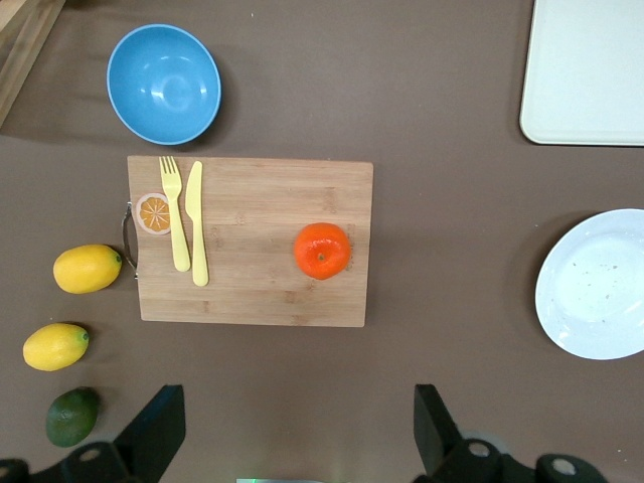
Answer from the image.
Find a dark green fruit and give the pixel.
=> <71, 416>
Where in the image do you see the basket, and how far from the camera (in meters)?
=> I can't see the basket here.
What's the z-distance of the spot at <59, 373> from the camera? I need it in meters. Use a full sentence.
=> As far as I can tell, the spot at <59, 373> is 0.599 meters from the camera.
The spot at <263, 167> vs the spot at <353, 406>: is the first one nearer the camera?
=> Yes
